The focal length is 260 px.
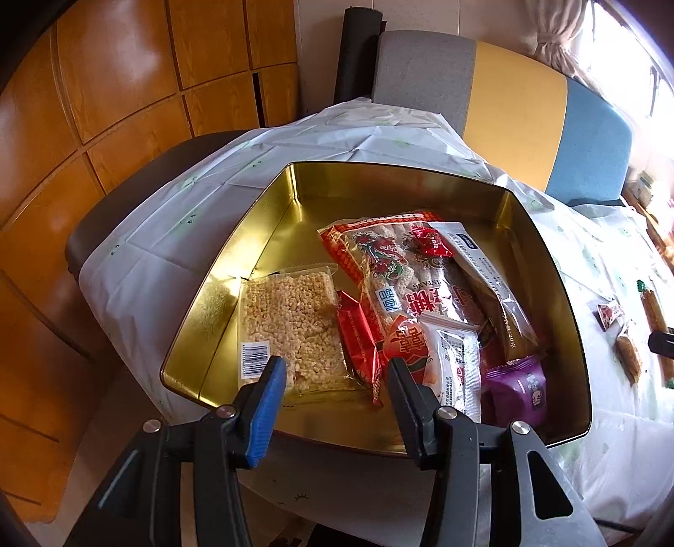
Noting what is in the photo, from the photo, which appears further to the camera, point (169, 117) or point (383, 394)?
point (169, 117)

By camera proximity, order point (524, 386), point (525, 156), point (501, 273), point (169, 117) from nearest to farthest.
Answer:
point (524, 386) → point (501, 273) → point (169, 117) → point (525, 156)

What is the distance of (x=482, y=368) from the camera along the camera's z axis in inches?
6.13

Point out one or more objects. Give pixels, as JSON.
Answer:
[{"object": "gold tin", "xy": [560, 303]}]

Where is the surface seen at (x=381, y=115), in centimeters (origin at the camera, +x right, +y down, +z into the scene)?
(12.9, -50.1, 59.3)

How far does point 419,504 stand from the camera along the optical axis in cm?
12.0

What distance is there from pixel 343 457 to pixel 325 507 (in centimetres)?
3.9

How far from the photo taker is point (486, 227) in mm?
270

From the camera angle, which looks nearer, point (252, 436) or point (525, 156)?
point (252, 436)

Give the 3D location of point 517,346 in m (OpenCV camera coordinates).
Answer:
(0.133, 0.038, 0.152)

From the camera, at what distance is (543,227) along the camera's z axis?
0.906 feet

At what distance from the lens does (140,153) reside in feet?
1.74

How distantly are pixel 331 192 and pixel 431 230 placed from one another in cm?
13.5

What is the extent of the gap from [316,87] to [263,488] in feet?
5.02

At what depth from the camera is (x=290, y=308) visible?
0.611 feet

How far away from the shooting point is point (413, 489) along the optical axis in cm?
12.6

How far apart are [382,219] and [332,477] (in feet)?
0.77

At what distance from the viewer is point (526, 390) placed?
12.3 centimetres
